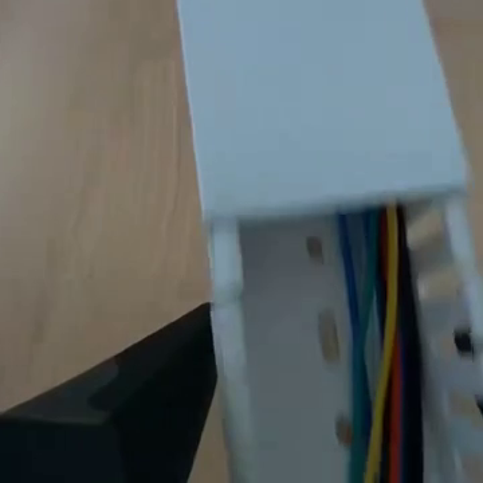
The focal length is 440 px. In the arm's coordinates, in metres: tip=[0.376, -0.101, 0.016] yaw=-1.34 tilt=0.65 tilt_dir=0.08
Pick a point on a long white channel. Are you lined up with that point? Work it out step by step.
Long white channel: at (321, 108)
Where the gripper would land if lowered vertically: (343, 321)
Error right in the picture: about -0.011 m
Error up in the picture: about 0.035 m
Picture right, in the arm's axes = (cos(yaw), sin(yaw)) = (cos(-1.34), sin(-1.34)) = (0.229, -0.973)
Picture up, in the arm's axes = (-sin(yaw), cos(yaw)) = (0.973, 0.229)
Move = error right * picture right + error up * picture up = -0.011 * (0.229, -0.973) + 0.035 * (0.973, 0.229) = (0.032, 0.019) m
New position = tip + move = (0.376, -0.101) + (0.032, 0.019) = (0.408, -0.082) m
Length of the move = sqrt(0.032^2 + 0.019^2) = 0.037 m
Lined up (within 0.02 m)? 0.037 >= 0.02, so no
